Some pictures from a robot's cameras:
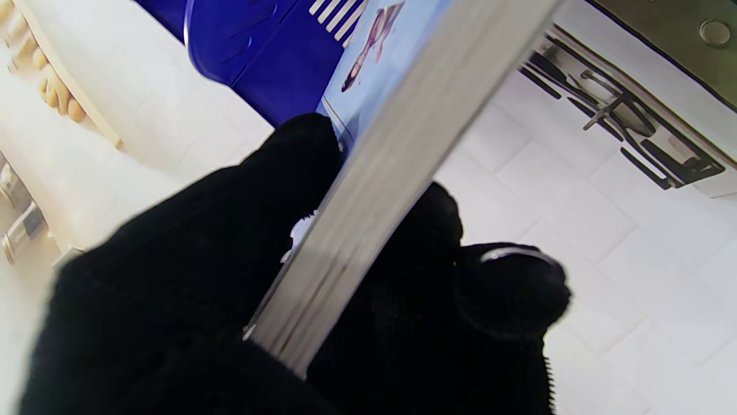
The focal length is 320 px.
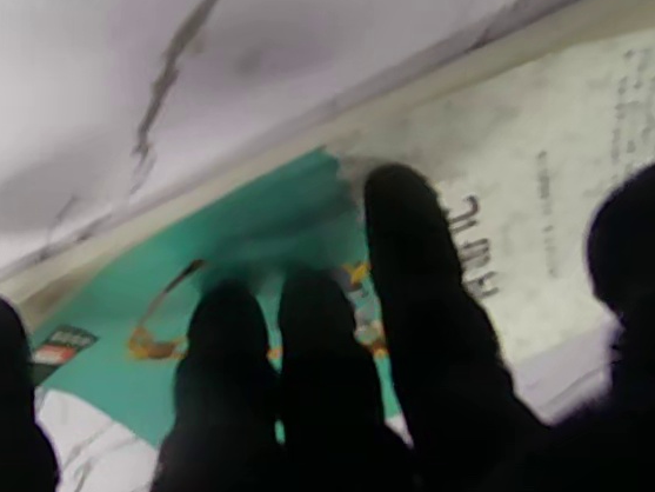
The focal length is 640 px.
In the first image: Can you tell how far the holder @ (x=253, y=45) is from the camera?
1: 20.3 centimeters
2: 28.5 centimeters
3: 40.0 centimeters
1
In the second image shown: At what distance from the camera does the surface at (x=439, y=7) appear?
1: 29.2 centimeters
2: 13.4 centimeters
2
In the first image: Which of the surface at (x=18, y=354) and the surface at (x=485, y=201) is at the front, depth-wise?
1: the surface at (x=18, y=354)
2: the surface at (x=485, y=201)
2
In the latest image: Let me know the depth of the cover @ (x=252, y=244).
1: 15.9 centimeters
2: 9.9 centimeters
1
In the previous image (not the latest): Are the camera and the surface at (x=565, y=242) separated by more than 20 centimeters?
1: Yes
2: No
1
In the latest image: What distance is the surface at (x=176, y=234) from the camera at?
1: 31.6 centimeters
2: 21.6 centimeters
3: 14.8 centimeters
3
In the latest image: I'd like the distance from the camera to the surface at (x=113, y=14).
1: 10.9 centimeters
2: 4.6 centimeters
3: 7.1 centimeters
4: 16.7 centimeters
1
